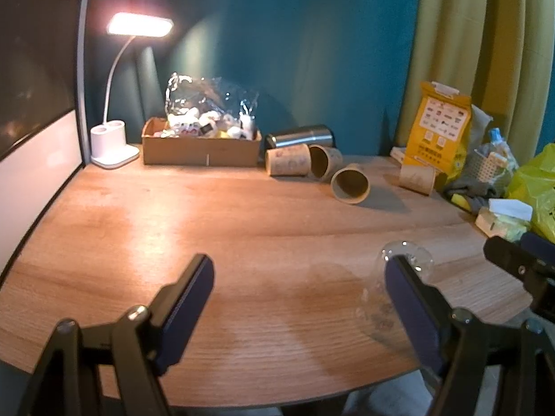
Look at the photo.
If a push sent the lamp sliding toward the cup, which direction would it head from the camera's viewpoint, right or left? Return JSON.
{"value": "right"}
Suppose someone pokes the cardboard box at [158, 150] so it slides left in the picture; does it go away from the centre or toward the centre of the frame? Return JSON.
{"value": "away from the centre"}
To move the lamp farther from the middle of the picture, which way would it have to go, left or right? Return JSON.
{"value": "left"}
